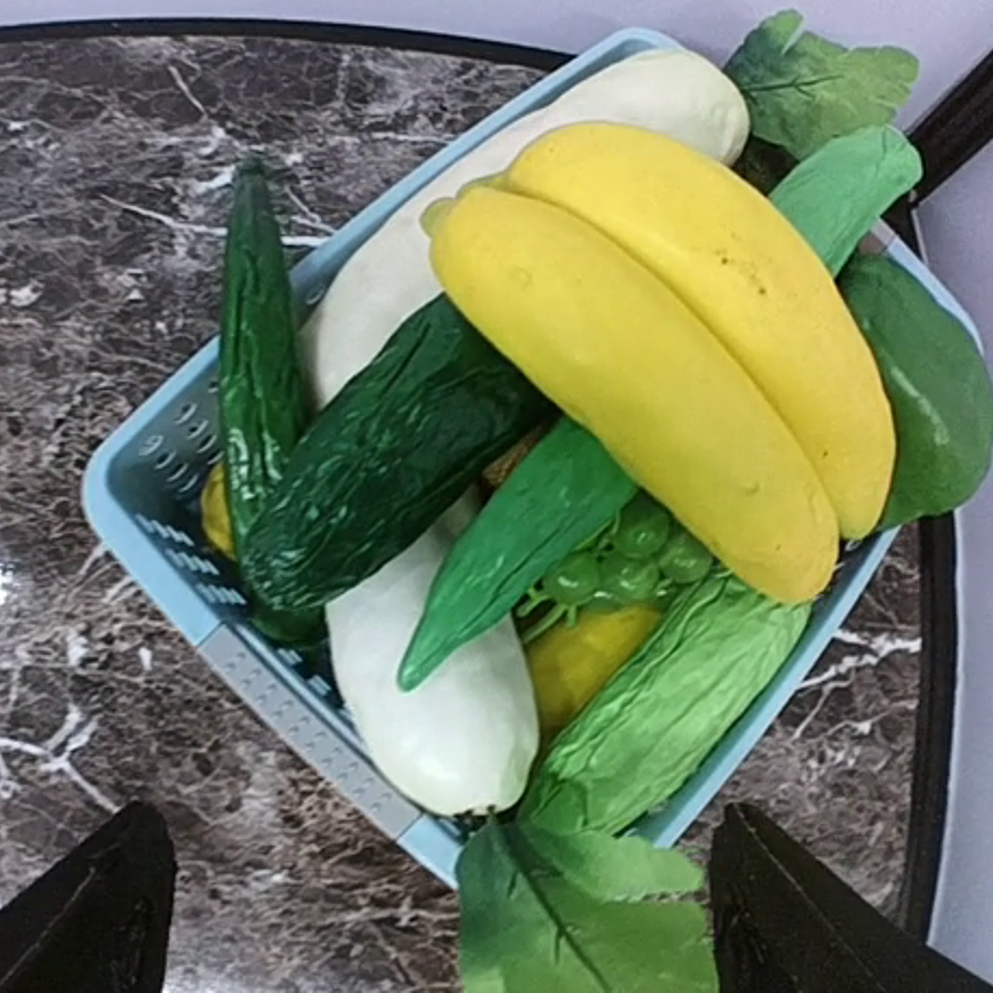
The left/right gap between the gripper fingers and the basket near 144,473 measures 0.097 m left.
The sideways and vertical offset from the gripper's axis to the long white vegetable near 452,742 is 0.003 m right and 0.057 m down.
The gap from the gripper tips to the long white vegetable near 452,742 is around 0.095 m.
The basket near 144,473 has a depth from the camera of 0.229 m.
